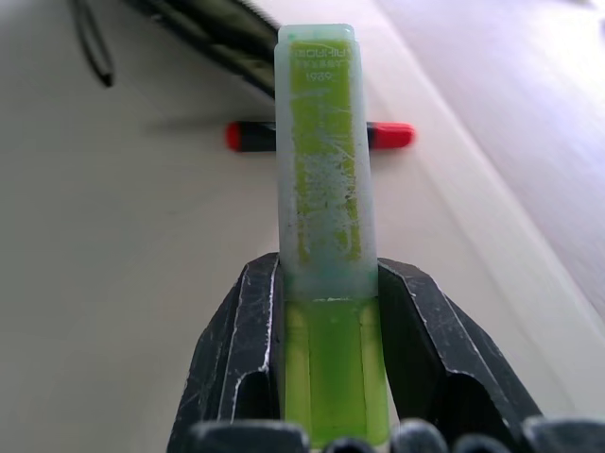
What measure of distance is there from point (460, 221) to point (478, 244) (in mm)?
18

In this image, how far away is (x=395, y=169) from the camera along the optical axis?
9.22 inches

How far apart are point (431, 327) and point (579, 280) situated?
22.7 centimetres

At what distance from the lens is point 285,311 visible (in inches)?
3.36

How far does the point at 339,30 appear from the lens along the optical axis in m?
0.100

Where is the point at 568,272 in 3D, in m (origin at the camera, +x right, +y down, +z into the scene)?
(0.169, 0.028, 0.232)

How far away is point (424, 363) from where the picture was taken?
0.204 feet

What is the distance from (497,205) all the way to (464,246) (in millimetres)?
44

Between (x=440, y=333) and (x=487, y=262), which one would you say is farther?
(x=487, y=262)

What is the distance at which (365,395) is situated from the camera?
8.3 centimetres

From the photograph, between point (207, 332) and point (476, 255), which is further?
point (476, 255)

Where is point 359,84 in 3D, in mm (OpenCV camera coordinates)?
(16, -38, 99)

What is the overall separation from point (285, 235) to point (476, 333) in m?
0.046

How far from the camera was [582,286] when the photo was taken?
23.0cm

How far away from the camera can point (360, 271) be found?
3.44 inches

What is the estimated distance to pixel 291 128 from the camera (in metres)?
0.096

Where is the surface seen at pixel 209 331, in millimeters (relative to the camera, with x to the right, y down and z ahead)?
(-15, 18, 64)

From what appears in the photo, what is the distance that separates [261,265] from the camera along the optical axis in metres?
0.086

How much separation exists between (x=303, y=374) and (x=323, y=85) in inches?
2.80

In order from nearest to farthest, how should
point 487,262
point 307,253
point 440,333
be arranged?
point 440,333 < point 307,253 < point 487,262

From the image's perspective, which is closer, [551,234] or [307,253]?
[307,253]

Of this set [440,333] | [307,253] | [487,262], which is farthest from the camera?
[487,262]

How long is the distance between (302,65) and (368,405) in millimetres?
85
